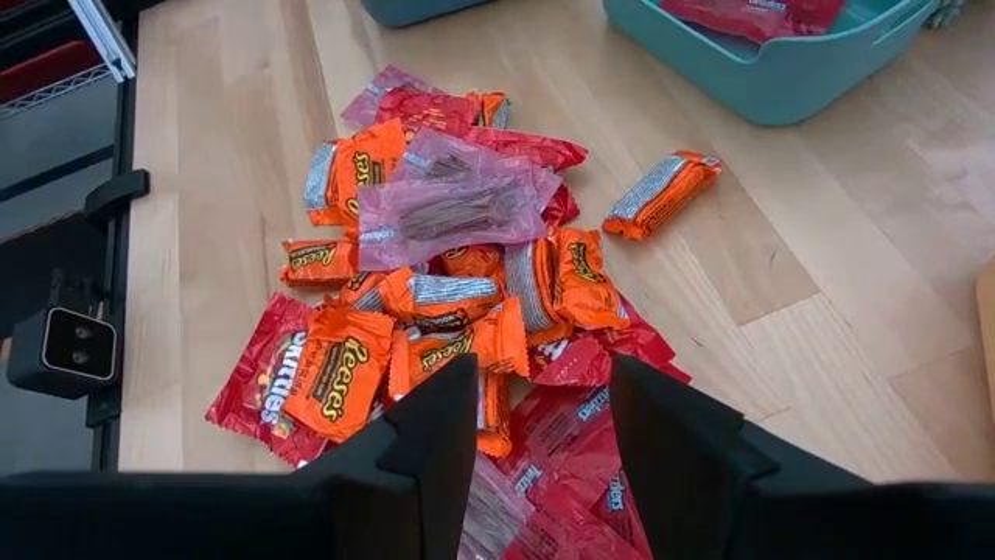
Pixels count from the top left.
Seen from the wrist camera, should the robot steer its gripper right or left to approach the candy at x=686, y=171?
right
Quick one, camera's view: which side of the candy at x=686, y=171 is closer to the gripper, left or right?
left
